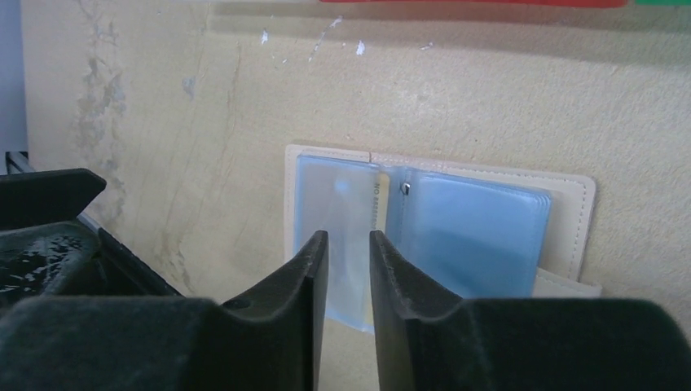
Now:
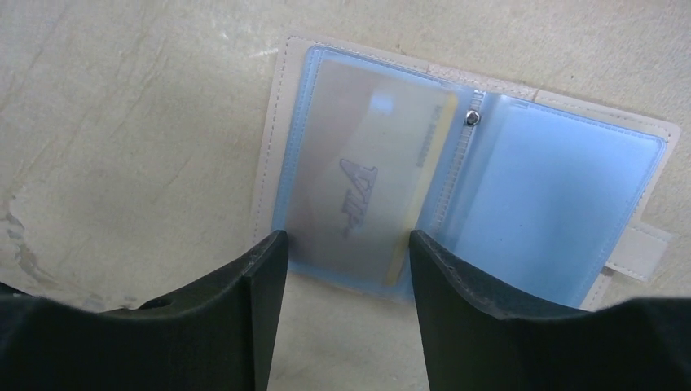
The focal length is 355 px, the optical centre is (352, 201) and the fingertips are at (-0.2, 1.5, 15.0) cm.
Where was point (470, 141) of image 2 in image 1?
[405, 207]
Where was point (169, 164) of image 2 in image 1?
[240, 222]
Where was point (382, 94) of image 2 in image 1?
[341, 180]
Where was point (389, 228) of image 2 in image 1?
[361, 273]
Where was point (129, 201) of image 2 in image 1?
[224, 244]
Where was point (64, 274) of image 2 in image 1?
[200, 288]
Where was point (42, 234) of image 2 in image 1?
[191, 263]
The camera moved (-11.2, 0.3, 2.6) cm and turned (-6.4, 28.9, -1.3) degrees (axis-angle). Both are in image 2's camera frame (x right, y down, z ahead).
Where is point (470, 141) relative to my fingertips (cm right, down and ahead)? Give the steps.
Same point in image 1: (405, 207)
Lens distortion: small
Corrected for the turn = (405, 207) rotated by (6.4, -28.9, 1.3) degrees = (220, 165)
Shift in x = 220 - 470 = -250 px
Pixels from centre = 220 - 352 = -132 px
Depth = (focal length · move right - pixels from centre · move ahead) / shift = (355 · (-11.2) - (-132) · 2.6) / (-250) = (-3976 - (-343.2)) / (-250) = -3632.8 / (-250) = 14.5 cm
Right of the camera = (x - centre x) · depth / focal length = (470 - 352) · 14.5 / 355 = 4.8 cm
Down from the camera = (y - centre y) · depth / focal length = (141 - 201) · 14.5 / 355 = -2.5 cm
From the fingertips = (right, down, depth) - fingertips = (4.8, -2.5, 14.5) - (-0.2, 1.5, 15.0) = (5.0, -4.0, -0.5) cm
Between the fingers? no
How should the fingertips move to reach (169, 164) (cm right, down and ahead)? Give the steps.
Same point in image 1: (240, 222)
Lens distortion: small
Corrected for the turn = (240, 222) rotated by (6.4, -28.9, 1.3) degrees = (-21, 176)
Shift in x = -21 - 169 = -190 px
Pixels from centre = -21 - 352 = -373 px
Depth = (focal length · move right - pixels from centre · move ahead) / shift = (355 · (-11.2) - (-373) · 2.6) / (-190) = (-3976 - (-969.8)) / (-190) = -3006.2 / (-190) = 15.8 cm
Right of the camera = (x - centre x) · depth / focal length = (169 - 352) · 15.8 / 355 = -8.1 cm
Down from the camera = (y - centre y) · depth / focal length = (164 - 201) · 15.8 / 355 = -1.6 cm
From the fingertips = (right, down, depth) - fingertips = (-8.1, -1.6, 15.8) - (-0.2, 1.5, 15.0) = (-7.9, -3.1, 0.8) cm
Between the fingers? no
